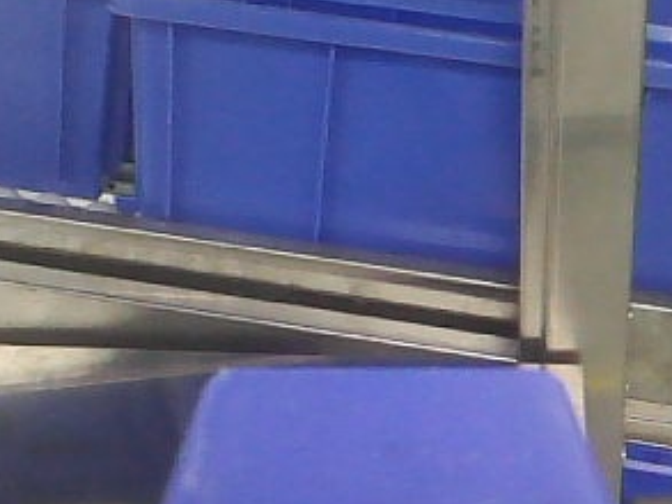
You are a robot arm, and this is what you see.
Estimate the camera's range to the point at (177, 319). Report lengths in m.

~0.697m

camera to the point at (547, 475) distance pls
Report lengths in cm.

~10.2cm

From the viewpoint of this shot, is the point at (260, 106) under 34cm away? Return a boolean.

false

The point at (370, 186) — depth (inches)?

~27.9in

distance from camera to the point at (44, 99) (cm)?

~77.3cm

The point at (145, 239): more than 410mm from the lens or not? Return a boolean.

true

